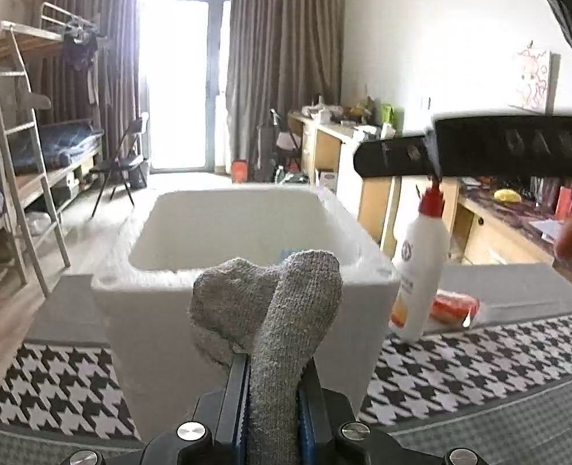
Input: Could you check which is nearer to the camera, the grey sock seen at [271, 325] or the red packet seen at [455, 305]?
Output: the grey sock
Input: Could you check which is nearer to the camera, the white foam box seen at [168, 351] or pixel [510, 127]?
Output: pixel [510, 127]
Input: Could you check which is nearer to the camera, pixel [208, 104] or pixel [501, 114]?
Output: pixel [501, 114]
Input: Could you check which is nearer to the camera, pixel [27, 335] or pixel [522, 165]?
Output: pixel [522, 165]
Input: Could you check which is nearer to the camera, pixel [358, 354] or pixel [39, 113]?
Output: pixel [358, 354]
